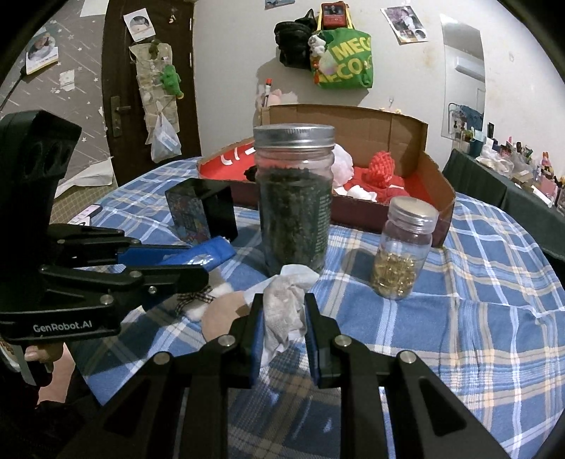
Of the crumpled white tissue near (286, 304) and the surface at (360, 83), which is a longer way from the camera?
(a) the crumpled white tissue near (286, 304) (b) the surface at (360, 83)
b
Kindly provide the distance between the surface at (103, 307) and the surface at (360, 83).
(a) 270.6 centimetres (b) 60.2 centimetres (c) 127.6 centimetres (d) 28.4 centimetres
c
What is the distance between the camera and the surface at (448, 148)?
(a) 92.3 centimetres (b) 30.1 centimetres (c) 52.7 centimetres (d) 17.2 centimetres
a
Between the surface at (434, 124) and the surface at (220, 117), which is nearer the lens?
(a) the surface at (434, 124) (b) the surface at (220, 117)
a
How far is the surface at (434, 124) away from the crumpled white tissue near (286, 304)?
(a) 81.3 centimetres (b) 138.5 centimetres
b
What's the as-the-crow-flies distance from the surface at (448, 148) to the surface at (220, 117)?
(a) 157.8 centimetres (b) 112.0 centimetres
a
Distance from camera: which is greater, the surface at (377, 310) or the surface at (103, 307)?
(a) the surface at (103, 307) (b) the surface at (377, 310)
b
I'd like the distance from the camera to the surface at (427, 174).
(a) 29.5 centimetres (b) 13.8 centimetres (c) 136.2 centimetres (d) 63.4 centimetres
a
